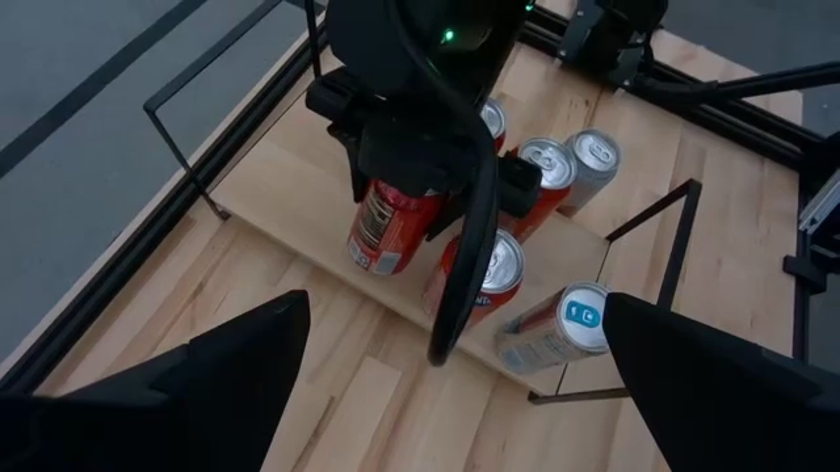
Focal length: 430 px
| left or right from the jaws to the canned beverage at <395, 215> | left |
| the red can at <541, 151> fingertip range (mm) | 298 |
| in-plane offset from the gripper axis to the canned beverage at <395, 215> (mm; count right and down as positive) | [-32, 41] |
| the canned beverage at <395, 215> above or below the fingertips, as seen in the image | above |
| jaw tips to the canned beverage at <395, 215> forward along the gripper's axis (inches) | 9 |
